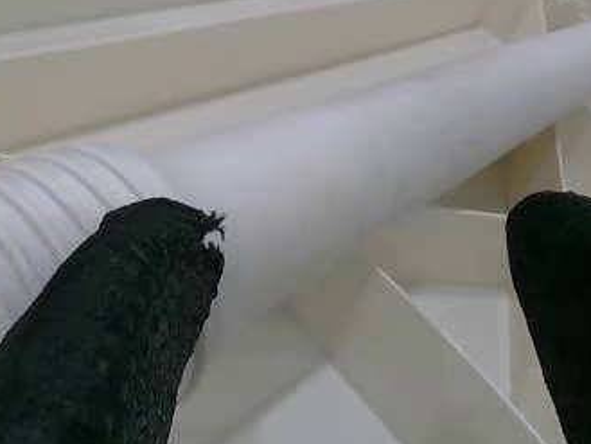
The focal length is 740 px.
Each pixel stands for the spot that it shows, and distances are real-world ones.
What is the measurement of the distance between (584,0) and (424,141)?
11.07 inches

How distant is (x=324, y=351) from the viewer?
7.65 inches

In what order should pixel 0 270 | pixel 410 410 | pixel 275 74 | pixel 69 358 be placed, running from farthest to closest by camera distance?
1. pixel 275 74
2. pixel 410 410
3. pixel 0 270
4. pixel 69 358

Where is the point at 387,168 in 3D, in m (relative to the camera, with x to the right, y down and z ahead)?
(0.020, -0.012, 0.160)

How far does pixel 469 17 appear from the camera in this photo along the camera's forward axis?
0.354 meters

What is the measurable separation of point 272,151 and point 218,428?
2.64 inches

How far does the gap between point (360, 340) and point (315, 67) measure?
4.65 inches

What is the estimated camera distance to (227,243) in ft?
0.389

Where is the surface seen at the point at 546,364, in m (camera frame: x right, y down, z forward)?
(0.032, 0.018, 0.093)

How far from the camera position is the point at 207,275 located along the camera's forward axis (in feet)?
0.316

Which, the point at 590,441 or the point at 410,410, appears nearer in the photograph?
the point at 590,441

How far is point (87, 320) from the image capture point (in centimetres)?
6.8

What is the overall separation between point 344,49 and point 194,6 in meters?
0.058

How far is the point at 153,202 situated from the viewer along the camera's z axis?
0.093m

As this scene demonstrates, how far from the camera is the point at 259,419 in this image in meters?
0.173

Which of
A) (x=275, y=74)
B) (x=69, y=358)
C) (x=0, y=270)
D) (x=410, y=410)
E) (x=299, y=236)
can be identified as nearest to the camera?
(x=69, y=358)

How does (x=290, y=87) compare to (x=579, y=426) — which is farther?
(x=290, y=87)

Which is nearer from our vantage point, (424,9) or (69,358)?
(69,358)

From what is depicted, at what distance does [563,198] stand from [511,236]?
0.45 inches

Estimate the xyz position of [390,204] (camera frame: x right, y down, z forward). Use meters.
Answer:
(0.021, -0.004, 0.164)

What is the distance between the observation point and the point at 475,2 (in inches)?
13.80

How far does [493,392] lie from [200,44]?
4.96 inches

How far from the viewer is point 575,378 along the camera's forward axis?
0.084 m
